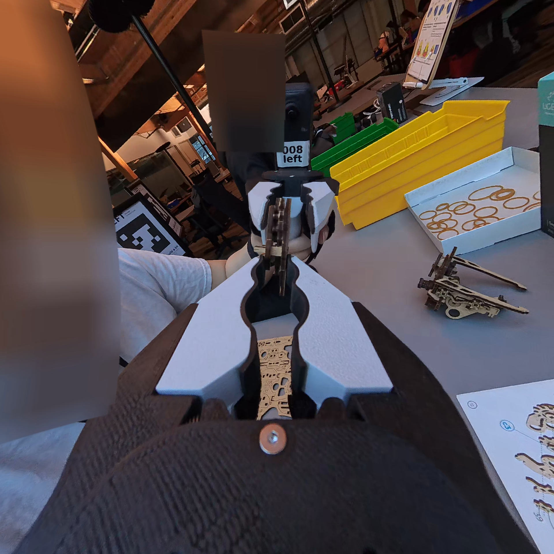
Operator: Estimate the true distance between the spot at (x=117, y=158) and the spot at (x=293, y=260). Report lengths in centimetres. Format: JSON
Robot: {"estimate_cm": 641.6}
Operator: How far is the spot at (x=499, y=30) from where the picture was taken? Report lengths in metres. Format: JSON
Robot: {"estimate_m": 2.687}
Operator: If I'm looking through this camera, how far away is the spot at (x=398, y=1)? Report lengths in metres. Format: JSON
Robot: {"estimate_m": 4.575}
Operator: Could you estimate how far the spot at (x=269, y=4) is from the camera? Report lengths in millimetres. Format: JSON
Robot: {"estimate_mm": 4578}
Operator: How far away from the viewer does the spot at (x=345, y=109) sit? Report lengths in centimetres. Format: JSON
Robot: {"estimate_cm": 186.4}
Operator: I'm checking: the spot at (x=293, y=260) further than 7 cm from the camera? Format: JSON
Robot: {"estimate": true}
